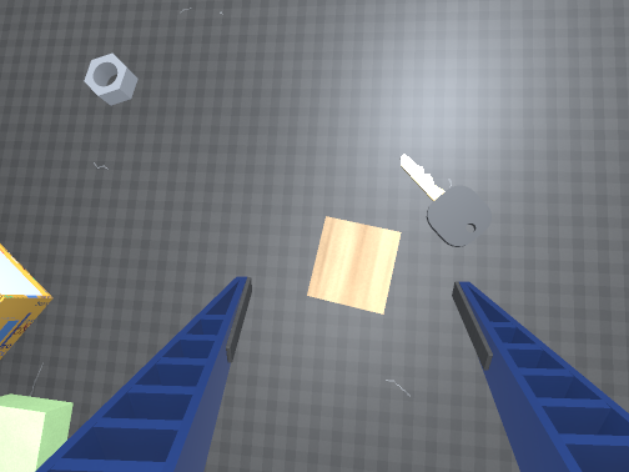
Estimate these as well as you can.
Prompt: From where the camera stands, is the nut near (102, 75) or the block near (355, 265) closer?
Response: Closer: the block

Prompt: The key near (451, 207) is how far from the camera? Roughly is fine.
Response: That's 17 cm.

Prompt: How far from the camera would you say the point at (330, 132) is? Roughly is fine.
Response: 19 cm from the camera.

Prompt: In this picture, how far from the camera is the point at (211, 144)? Roughly is fine.
Response: About 19 cm from the camera.

Prompt: Give an estimate of the distance between the key near (451, 207) and the point at (342, 402). Roughly is fine.
Response: I get 9 cm.

